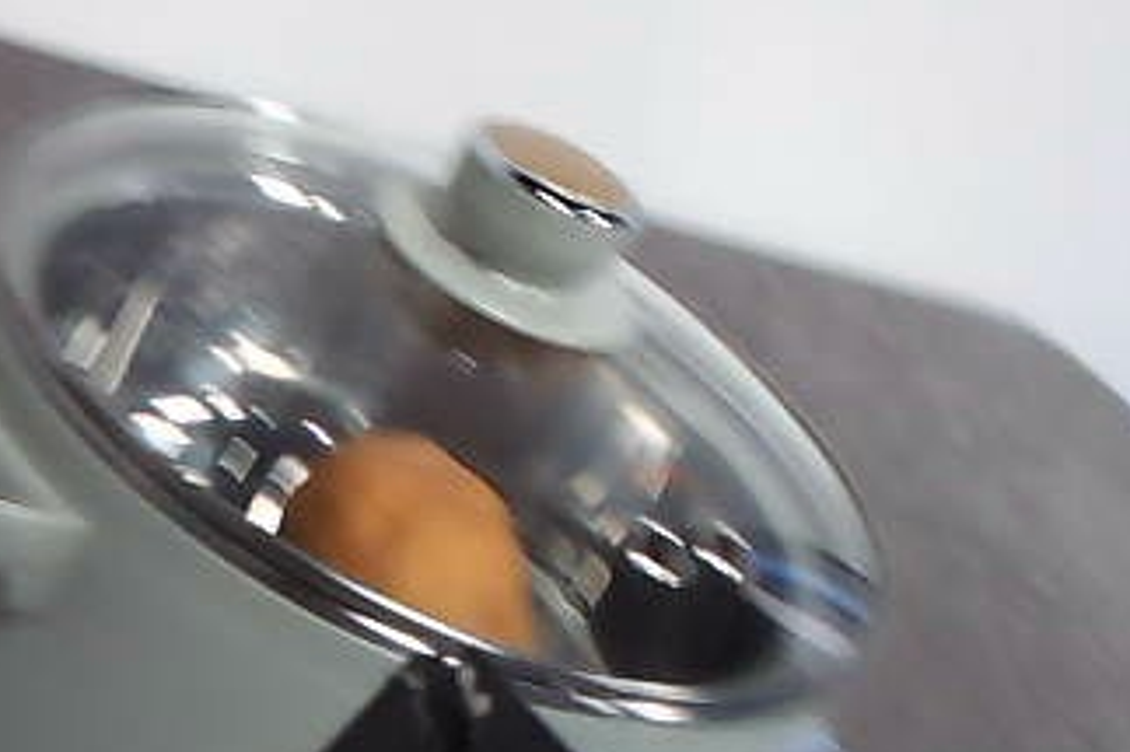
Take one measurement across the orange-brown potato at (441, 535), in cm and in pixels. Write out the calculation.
Real size ≈ 6.1 cm
Edges: (312, 470), (531, 580)
Size in pixels = √((531 − 312)² + (580 − 470)²) = 245 px
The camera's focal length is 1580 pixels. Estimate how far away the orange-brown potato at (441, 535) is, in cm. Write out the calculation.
Distance from the camera = focal length × real size / size in pixels = 1580 × 6.1 / 245 = 39.3 cm
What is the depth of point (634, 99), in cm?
99.3
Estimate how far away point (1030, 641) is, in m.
0.743
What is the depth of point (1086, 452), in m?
1.015
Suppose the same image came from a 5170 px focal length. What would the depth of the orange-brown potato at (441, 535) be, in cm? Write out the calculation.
Distance from the camera = focal length × real size / size in pixels = 5170 × 6.1 / 245 = 128.7 cm
